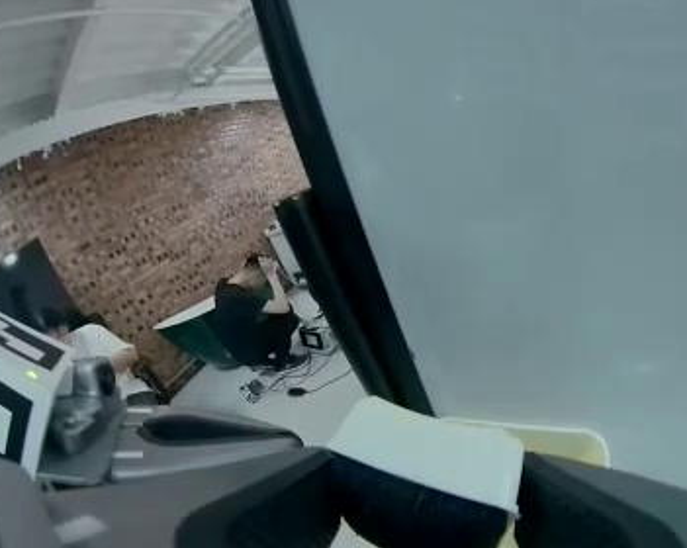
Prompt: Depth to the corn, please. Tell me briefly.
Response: I don't see any corn in this image.

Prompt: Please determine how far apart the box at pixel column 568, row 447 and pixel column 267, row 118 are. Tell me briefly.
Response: My estimate is 464.2 centimeters.

